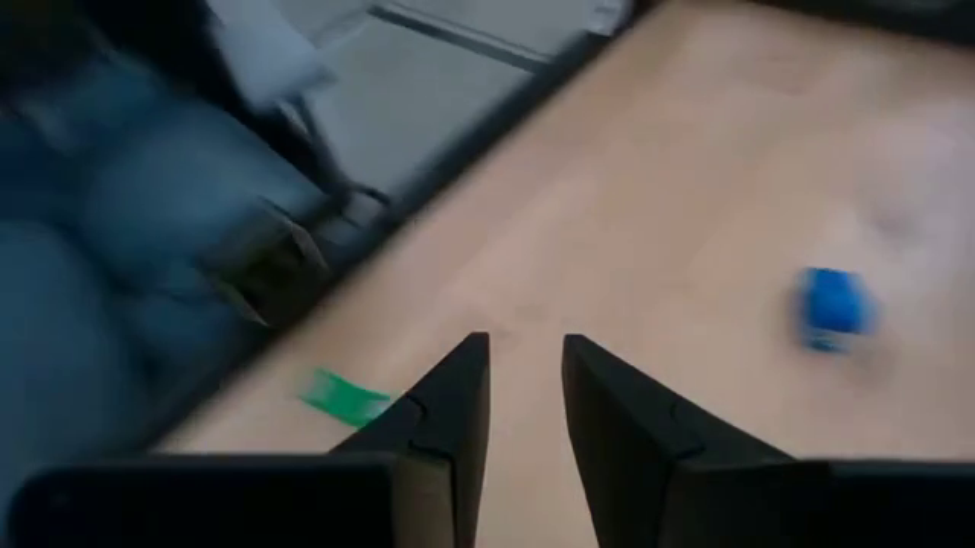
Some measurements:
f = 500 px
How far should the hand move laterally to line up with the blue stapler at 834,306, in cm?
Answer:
It comes to 14.6 centimeters right.
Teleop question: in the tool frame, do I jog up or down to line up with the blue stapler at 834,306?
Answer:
You'd move down.
